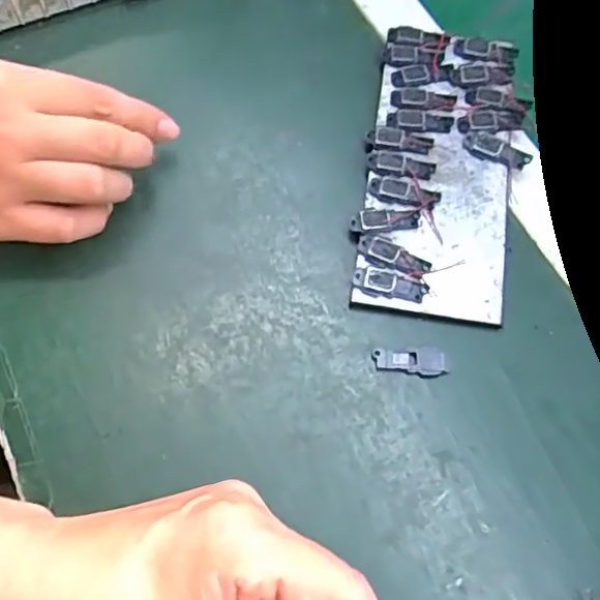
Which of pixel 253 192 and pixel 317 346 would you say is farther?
pixel 253 192

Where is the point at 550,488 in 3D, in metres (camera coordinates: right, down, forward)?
(0.122, 0.092, 0.307)

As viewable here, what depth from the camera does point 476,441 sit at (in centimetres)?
31.5

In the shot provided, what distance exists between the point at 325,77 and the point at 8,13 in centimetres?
20.2

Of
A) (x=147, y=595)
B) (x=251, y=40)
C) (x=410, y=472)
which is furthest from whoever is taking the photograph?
(x=251, y=40)

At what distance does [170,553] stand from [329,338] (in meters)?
0.164

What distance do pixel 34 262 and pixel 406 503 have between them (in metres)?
0.235

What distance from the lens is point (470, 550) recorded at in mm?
295

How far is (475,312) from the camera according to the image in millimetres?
338

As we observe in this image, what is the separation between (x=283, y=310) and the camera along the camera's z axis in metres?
0.342

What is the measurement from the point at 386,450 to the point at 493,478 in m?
0.053

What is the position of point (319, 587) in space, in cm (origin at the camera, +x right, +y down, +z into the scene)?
(0.6, 8.7, 19.2)

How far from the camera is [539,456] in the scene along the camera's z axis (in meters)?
0.313

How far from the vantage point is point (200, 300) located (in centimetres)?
34.1

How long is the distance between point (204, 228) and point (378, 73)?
0.502 ft

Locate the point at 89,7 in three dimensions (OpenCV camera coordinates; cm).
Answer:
(-13.9, -19.3, 41.8)

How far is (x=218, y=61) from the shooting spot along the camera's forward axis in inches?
16.35

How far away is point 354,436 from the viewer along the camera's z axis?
1.035 ft

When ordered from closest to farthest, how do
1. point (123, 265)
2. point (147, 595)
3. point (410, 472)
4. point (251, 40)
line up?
point (147, 595) → point (410, 472) → point (123, 265) → point (251, 40)

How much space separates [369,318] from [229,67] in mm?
196

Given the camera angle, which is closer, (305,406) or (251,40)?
(305,406)

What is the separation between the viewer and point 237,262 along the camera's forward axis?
350 millimetres

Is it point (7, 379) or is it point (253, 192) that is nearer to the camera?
point (7, 379)
